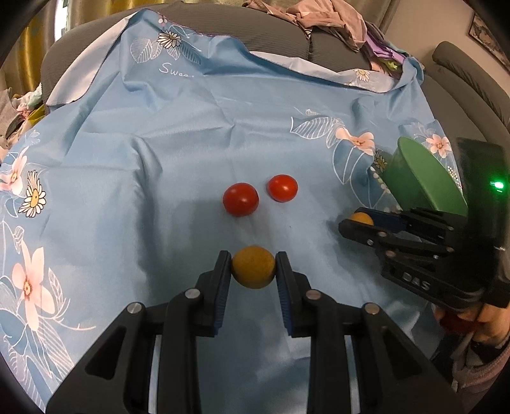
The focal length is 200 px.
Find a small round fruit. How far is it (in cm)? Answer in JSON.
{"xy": [239, 197], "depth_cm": 16.9}
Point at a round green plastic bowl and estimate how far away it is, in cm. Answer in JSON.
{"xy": [415, 177], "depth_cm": 17.2}
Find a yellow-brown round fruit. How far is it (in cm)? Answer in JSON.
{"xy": [254, 265], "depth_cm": 10.5}
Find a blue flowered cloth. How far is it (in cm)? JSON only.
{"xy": [114, 214], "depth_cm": 12.9}
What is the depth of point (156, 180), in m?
0.18
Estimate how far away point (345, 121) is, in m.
0.35
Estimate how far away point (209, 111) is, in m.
0.22
